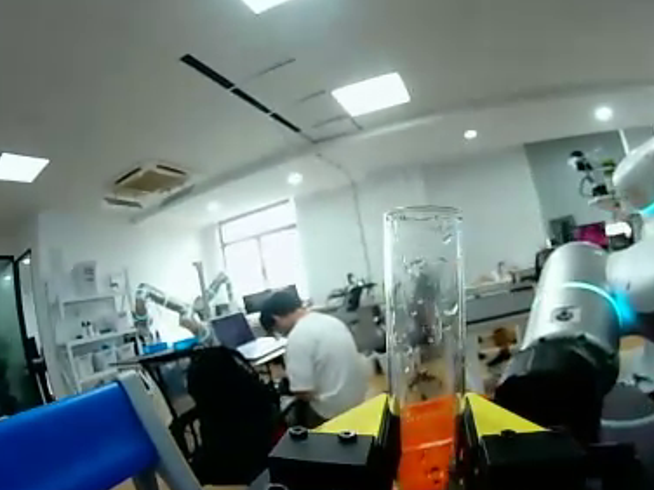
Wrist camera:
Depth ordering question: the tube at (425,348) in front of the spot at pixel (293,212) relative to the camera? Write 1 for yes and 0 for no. 1
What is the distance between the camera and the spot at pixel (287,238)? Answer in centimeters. I'd estimate 589 cm.
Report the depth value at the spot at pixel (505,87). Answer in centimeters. It's 315 cm away.
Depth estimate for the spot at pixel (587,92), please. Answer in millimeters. Around 3008 mm.
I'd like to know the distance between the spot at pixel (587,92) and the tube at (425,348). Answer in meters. About 4.31 m.
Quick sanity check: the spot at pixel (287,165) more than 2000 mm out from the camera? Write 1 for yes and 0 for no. 1
